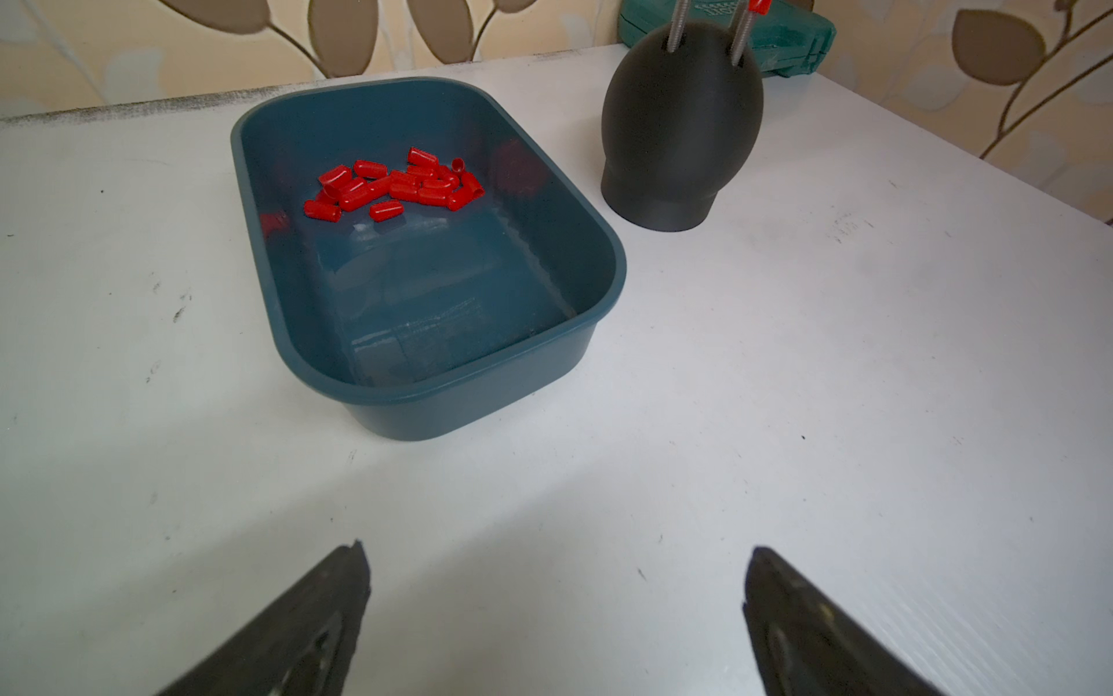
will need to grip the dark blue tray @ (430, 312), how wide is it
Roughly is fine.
Looks like 16 cm.
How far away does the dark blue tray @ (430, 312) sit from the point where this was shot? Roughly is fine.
I'd say 25 cm.
